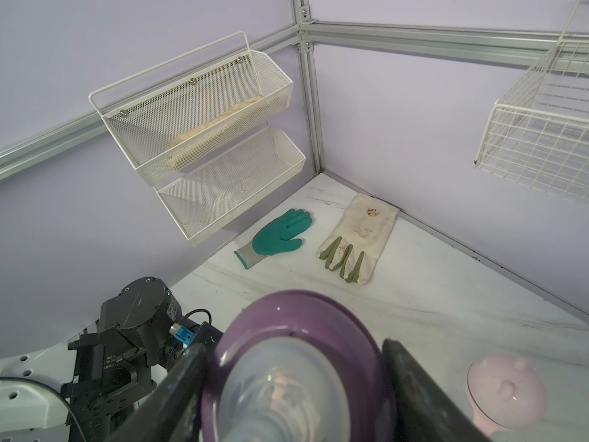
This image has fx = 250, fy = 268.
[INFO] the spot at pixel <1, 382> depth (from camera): 9 inches
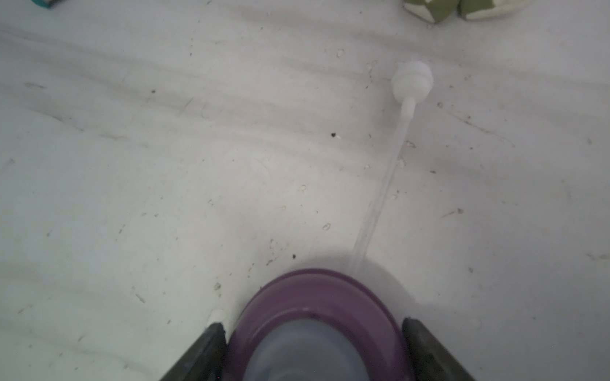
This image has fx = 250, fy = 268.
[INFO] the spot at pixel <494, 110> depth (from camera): 5 inches
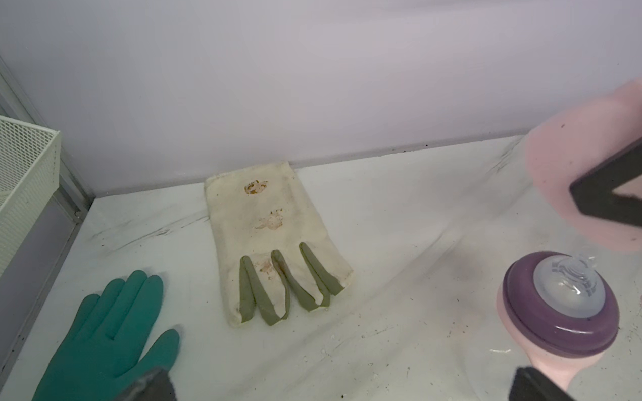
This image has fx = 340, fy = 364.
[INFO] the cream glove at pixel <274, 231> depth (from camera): 18 inches
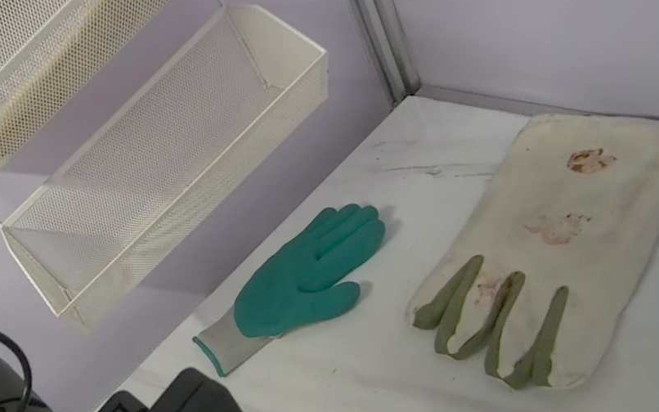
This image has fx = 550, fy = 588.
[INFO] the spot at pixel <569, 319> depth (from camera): 19 inches
